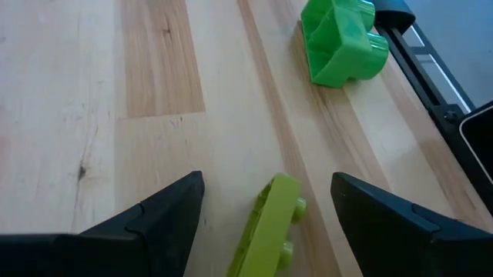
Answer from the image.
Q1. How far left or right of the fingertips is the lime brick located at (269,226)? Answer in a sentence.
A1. The side-to-side move that centers the gripper on the lime brick located at (269,226) is 0.2 cm to the left.

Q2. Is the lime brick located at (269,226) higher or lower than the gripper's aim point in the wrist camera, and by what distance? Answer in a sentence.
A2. The TCP, moving up or down in the tool frame to center on the lime brick located at (269,226), needs to go 0.3 cm down.

